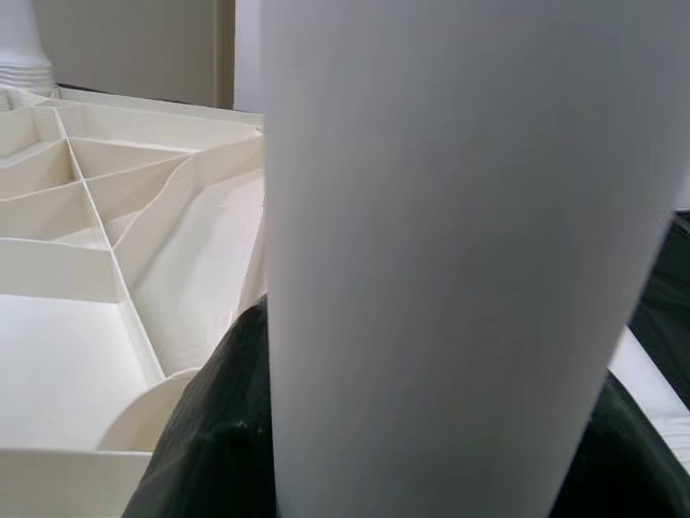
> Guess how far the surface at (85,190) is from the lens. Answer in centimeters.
29.2
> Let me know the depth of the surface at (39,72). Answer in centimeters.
40.8
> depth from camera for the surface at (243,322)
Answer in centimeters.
7.3
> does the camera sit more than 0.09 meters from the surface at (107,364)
Yes
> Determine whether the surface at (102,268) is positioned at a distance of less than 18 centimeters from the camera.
No
